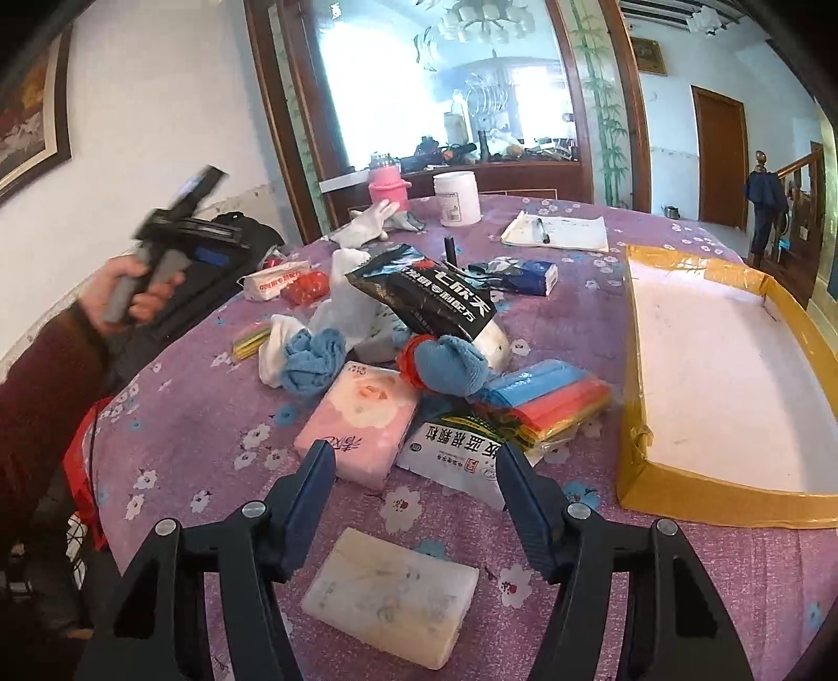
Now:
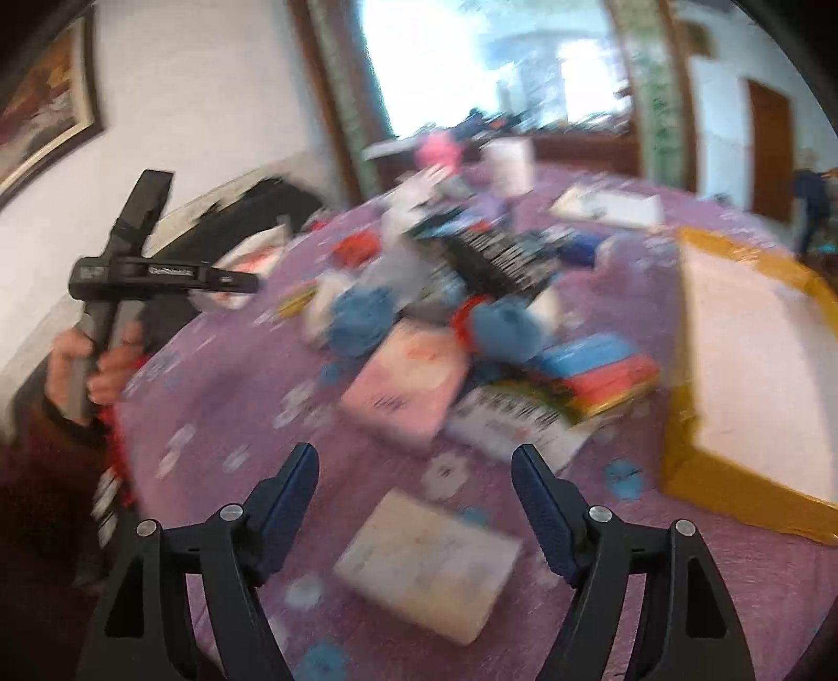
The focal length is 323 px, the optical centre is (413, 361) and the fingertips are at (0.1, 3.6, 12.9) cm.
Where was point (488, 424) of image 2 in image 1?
[440, 457]
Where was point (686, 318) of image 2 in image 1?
[635, 335]
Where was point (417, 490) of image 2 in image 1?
[373, 526]
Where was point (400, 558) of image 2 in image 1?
[363, 590]
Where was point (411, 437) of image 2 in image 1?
[365, 474]
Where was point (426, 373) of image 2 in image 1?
[377, 411]
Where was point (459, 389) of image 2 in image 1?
[409, 425]
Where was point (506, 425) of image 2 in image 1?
[457, 457]
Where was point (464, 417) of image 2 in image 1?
[415, 452]
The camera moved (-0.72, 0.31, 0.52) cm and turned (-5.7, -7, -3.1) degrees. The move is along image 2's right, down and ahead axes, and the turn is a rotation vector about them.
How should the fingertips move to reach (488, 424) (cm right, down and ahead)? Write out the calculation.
Match in image 1: (440, 457)
Lens distortion: too large to triangulate
Estimated depth ≈ 15.7 cm
Right of the camera ≈ 3.8 cm
Down from the camera ≈ 3.2 cm
From the fingertips = (right, down, depth) - fingertips = (3.8, 3.2, 15.7) - (0.1, 3.6, 12.9) = (3.7, -0.4, 2.8) cm
Would closing now pinch that exact spot? no
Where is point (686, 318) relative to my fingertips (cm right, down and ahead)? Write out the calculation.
Match in image 1: (635, 335)
Lens distortion: too large to triangulate
Estimated depth ≈ 15.6 cm
Right of the camera ≈ 18.2 cm
Down from the camera ≈ -2.9 cm
From the fingertips = (right, down, depth) - fingertips = (18.2, -2.9, 15.6) - (0.1, 3.6, 12.9) = (18.1, -6.5, 2.7) cm
Would closing now pinch that exact spot? no
